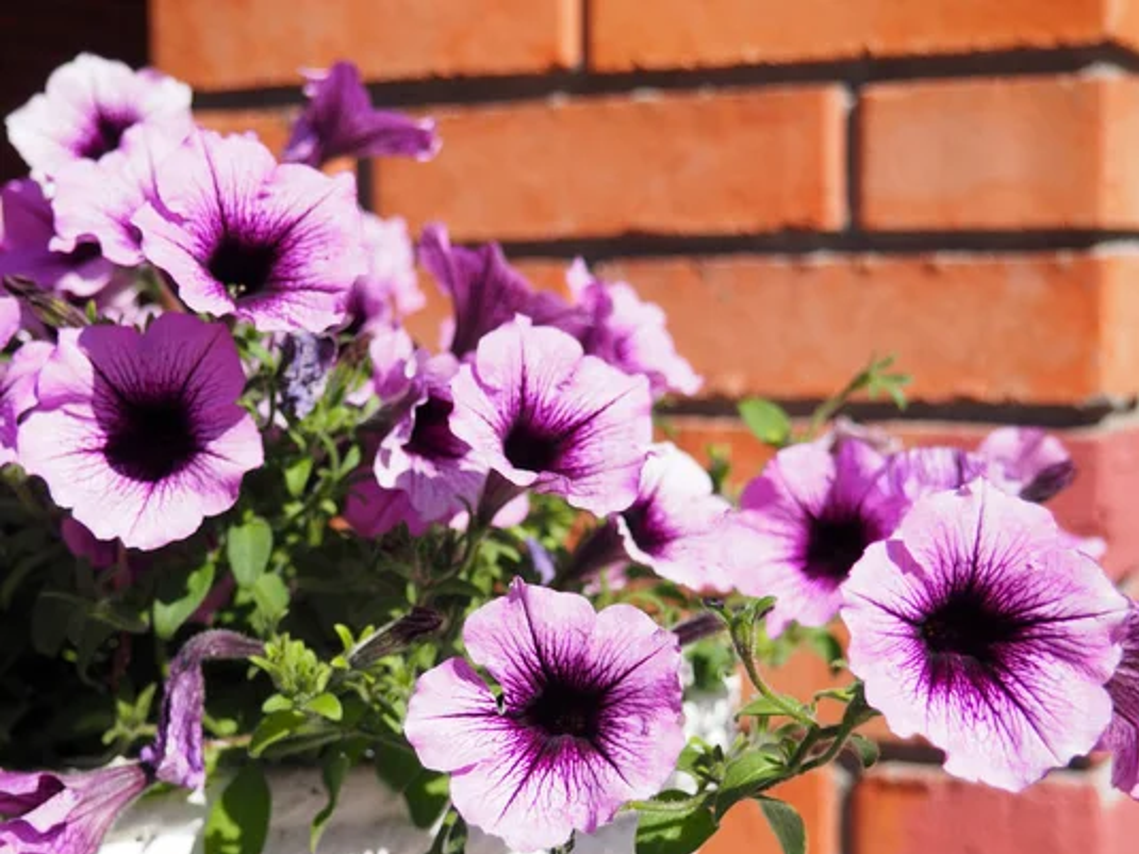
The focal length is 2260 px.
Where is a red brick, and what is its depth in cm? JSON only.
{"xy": [633, 167], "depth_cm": 95.8}
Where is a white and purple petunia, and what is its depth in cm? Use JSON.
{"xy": [986, 635], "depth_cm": 57.8}
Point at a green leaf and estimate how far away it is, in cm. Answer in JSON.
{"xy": [237, 825], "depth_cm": 61.7}
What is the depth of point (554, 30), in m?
0.96
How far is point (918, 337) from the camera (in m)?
0.91
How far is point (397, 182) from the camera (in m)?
1.01
